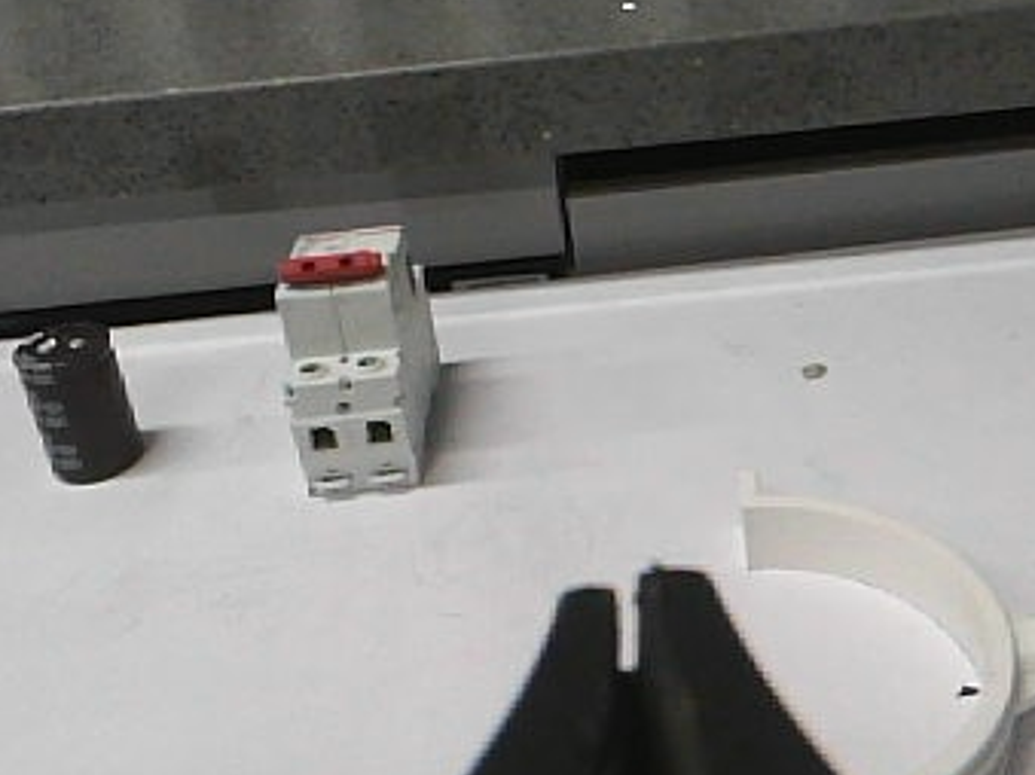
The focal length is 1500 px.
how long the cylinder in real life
Approximately 0.053 m
